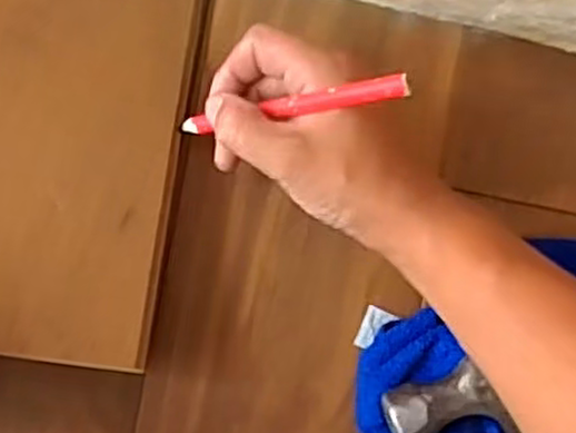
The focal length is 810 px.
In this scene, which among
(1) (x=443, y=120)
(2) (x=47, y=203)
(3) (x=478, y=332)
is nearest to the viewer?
(3) (x=478, y=332)

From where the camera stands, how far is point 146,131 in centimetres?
44.4

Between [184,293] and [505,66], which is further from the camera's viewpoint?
[505,66]

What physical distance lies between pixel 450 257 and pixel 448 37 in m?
0.175

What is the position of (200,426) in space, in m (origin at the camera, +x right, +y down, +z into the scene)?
(-0.049, 0.118, 0.454)

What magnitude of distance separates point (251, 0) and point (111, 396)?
0.799 ft

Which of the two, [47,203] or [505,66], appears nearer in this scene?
[47,203]

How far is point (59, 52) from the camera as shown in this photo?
44.9 cm

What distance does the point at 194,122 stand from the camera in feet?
1.467

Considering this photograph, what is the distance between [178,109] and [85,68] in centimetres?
5.5

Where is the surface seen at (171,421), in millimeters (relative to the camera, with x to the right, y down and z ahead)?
(-65, 115, 452)

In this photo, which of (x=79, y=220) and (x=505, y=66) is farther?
(x=505, y=66)

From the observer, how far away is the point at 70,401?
17.55 inches

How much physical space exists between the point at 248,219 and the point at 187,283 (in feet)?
0.166

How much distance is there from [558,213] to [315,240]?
0.155m

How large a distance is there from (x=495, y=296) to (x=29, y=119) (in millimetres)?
258

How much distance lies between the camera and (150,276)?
427 mm

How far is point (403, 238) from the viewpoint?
394 mm

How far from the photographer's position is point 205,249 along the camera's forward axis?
0.465 metres

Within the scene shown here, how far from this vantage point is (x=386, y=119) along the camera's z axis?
48.2 centimetres

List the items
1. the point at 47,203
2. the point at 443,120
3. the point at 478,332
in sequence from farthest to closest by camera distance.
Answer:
1. the point at 443,120
2. the point at 47,203
3. the point at 478,332

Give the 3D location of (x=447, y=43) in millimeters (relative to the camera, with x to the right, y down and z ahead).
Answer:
(97, -105, 497)

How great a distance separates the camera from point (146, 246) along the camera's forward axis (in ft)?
1.407
